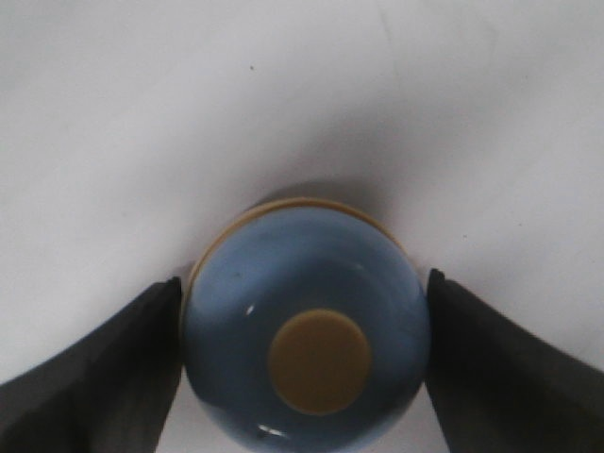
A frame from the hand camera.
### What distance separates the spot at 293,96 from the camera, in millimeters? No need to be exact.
The spot at 293,96 appears at a camera distance of 139 mm.

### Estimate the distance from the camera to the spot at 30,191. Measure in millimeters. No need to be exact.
From where the picture was taken, the spot at 30,191 is about 133 mm away.

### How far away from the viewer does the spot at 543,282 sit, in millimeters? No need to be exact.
The camera's distance to the spot at 543,282 comes out to 140 mm.

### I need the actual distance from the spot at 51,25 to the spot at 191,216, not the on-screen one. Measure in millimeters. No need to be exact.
The spot at 191,216 lies at a distance from the spot at 51,25 of about 69 mm.

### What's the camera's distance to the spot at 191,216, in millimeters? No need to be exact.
Looking through the camera, the spot at 191,216 is about 135 mm away.

